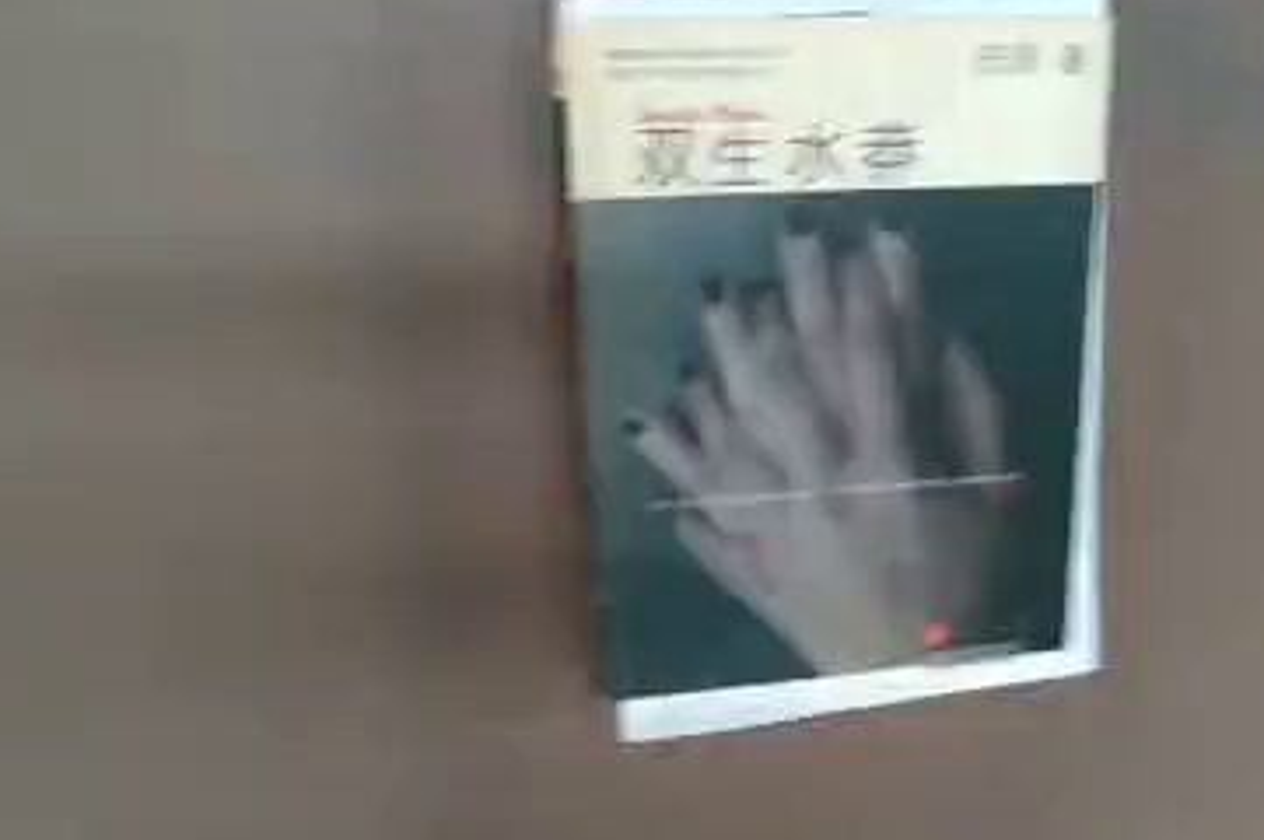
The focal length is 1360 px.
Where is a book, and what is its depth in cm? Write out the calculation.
Position in the image: (838, 187)
Endpoints: (582, 369), (1102, 334)
Span in the image = √((1102 − 582)² + (369 − 334)²) = 521 px
True span ≈ 17.3 cm
Distance from the camera = focal length × true span ÷ span in the image = 1360 × 17.3 ÷ 521 = 45.2 cm
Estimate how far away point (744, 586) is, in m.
0.447
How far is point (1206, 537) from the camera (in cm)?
54.1
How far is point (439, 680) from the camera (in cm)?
48.0
